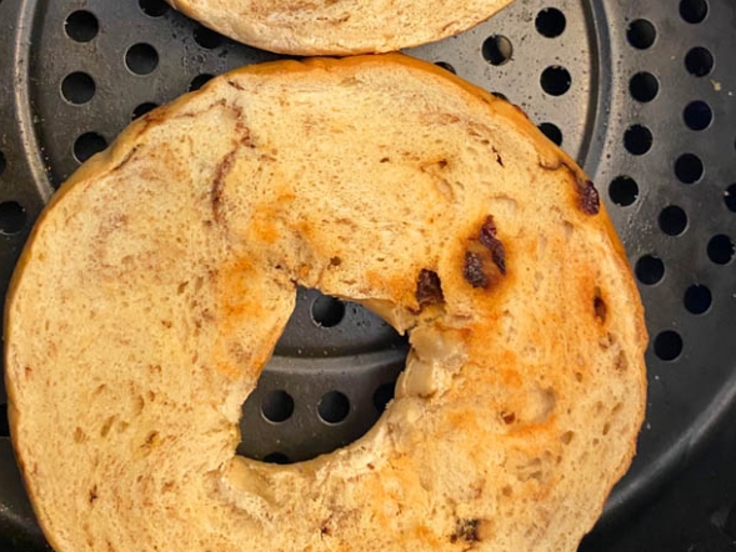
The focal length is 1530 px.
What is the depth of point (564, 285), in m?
0.242
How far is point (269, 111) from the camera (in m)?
0.237
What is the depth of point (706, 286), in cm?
26.8
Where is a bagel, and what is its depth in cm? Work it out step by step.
Location: (221, 302)
Endpoints: (15, 426), (632, 287)
Size in the image = √((632 - 15)² + (426 - 287)²) = 632 px
Physical size ≈ 9.9 cm
Distance = focal length × physical size / size in the image = 1530 × 9.9 / 632 = 24.0 cm
